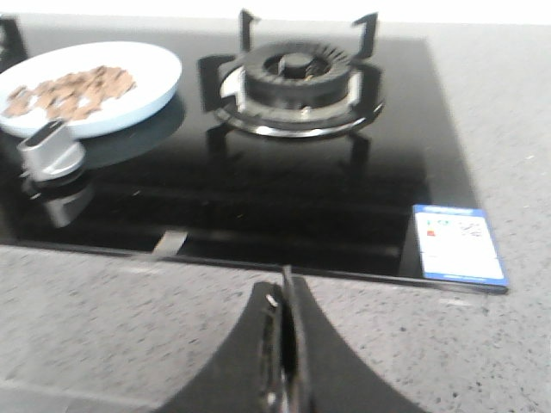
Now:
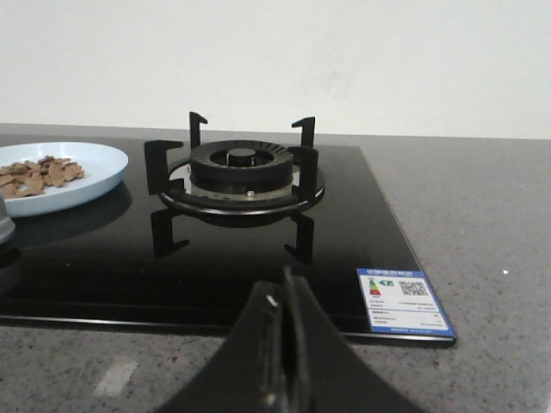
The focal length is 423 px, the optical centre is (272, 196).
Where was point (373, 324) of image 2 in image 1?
[425, 270]
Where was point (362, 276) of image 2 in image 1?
[418, 215]
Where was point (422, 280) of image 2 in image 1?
[481, 219]
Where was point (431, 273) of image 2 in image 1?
[491, 208]
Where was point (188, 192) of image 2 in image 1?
[241, 107]
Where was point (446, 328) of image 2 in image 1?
[500, 276]
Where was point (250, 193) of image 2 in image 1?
[306, 109]
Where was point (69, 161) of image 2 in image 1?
[120, 70]
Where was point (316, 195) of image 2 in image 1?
[375, 110]
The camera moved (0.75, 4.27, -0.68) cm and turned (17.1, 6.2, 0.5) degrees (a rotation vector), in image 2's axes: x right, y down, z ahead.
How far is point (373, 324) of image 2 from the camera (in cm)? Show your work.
Match in image 1: (425, 270)
Lens distortion: small
Without the rotation = (425, 270) rotated by (-17.1, -6.2, -0.5) degrees = (389, 405)
Shift in y = 405 − 324 = 81 px
Pixels from centre = 405 − 196 = 209 px
Depth = (focal length × move down − pixels from centre × move ahead) ÷ shift = (423 × 4.27 − 209 × (-0.68)) ÷ 81 = (1806.21 − (-142.12)) ÷ 81 = 1948.33 ÷ 81 = 24.1 cm
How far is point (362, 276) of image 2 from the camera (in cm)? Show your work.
Match in image 1: (418, 215)
Lens distortion: small
Without the rotation = (418, 215) rotated by (-17.1, -6.2, -0.5) degrees = (376, 343)
Shift in y = 343 − 276 = 67 px
Pixels from centre = 343 − 196 = 147 px
Depth = (focal length × move down − pixels from centre × move ahead) ÷ shift = (423 × 4.27 − 147 × (-0.68)) ÷ 67 = (1806.21 − (-99.96)) ÷ 67 = 1906.17 ÷ 67 = 28.5 cm
